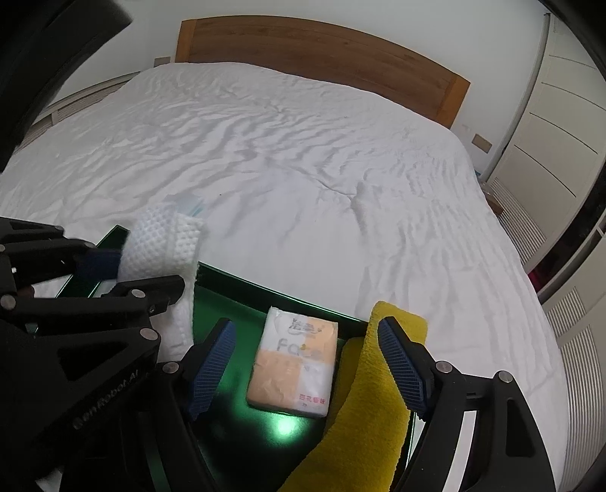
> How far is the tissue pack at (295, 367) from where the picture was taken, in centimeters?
The depth is 15.0 cm.
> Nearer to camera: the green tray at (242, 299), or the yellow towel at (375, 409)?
Going with the yellow towel.
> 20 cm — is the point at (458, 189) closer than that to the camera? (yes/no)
no
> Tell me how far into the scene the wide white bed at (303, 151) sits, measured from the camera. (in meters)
About 0.441 m.
